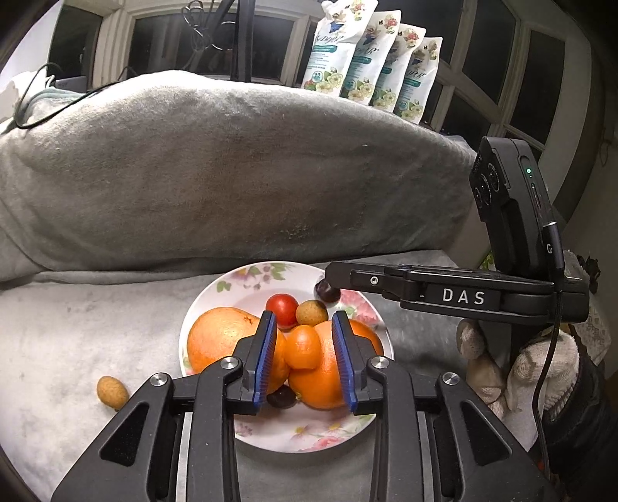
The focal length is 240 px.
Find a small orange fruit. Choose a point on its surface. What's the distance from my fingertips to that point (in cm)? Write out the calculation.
Where the fingertips would meet: at (303, 318), depth ≈ 13.1 cm
Small orange fruit: at (303, 347), depth ≈ 13.1 cm
Ahead = object depth − fingertip depth = 13.1 − 13.1 = 0.0 cm
Right of the fingertips ≈ 0.0 cm
Down from the fingertips ≈ 1.8 cm
Straight-line distance = √(ahead² + right² + down²) = √(0.0² + 0.0² + 1.8²) = 1.8 cm
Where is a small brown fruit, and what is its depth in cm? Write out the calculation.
Pixel: (312, 312)
Edges: (296, 318), (326, 308)
Apparent span = √((326 − 296)² + (318 − 308)²) = 32 px
True span ≈ 2.7 cm
Depth = focal length × true span ÷ apparent span = 240 × 2.7 ÷ 32 = 20.2 cm
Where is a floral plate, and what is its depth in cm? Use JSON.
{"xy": [297, 429], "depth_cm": 13.5}
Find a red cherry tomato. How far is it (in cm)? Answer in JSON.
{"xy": [282, 306], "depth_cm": 20.6}
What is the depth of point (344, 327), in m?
0.102
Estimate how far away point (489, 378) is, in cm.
10.2
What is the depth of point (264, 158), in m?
0.190
